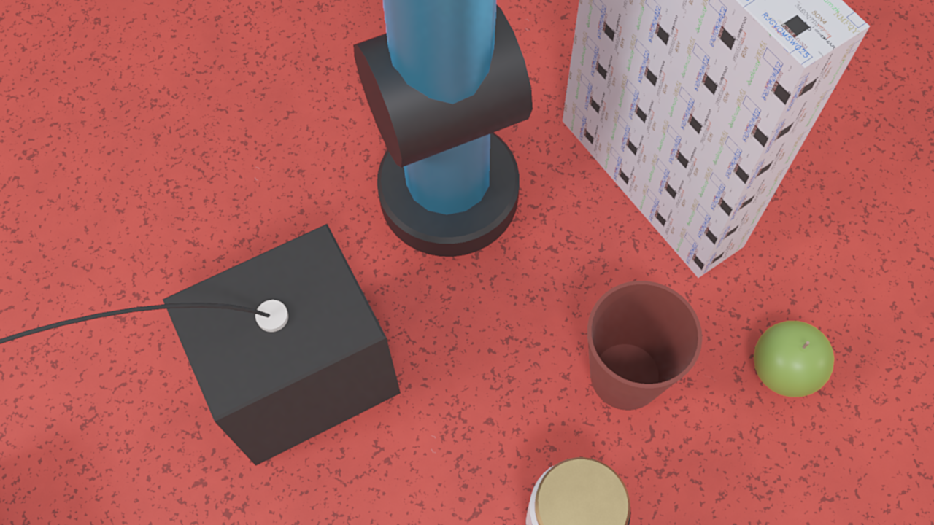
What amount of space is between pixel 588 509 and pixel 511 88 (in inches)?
11.70

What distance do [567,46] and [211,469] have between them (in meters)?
0.509

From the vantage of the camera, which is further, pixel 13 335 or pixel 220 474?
pixel 220 474

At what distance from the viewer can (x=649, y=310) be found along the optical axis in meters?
0.771

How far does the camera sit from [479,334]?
83.4 cm

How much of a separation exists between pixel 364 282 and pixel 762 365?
33.8cm

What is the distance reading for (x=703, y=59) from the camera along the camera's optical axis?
658 millimetres

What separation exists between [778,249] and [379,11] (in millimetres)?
444

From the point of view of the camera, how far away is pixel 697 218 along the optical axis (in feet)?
2.595

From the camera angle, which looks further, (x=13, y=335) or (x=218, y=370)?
(x=218, y=370)

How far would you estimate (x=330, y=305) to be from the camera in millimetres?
697

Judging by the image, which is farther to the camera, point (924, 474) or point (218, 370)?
point (924, 474)

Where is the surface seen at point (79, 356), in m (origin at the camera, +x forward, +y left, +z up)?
(0.830, 0.326, -0.079)

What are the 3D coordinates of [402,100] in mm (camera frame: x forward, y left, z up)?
(675, 44, 111)

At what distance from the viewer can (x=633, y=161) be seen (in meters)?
0.836

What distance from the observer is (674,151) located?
76.3 cm

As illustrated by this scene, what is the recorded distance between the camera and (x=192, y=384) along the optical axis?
32.23 inches

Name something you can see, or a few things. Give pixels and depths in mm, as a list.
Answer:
- cup [641, 343]: 816 mm
